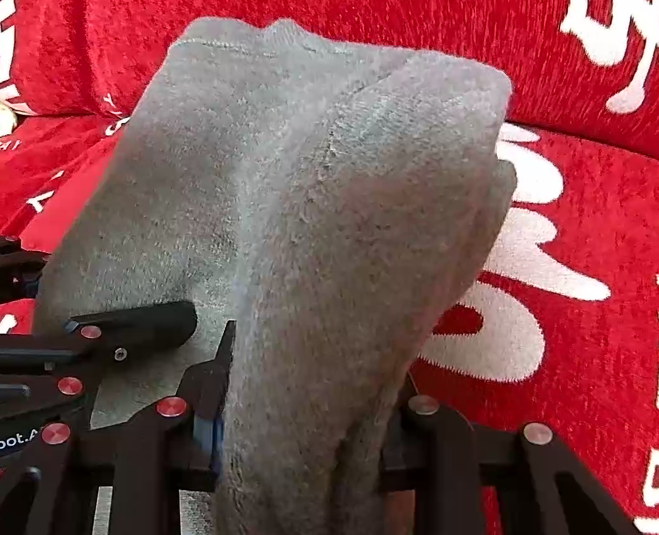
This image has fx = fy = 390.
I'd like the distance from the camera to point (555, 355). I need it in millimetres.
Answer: ~182 millimetres.
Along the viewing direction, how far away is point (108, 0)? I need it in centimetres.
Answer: ~28.2 centimetres.
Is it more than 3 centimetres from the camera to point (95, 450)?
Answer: Yes.
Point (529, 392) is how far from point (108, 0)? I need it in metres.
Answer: ~0.481 metres.
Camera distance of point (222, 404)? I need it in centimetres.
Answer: ~8.2 centimetres.
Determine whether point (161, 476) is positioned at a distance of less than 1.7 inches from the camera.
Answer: No.
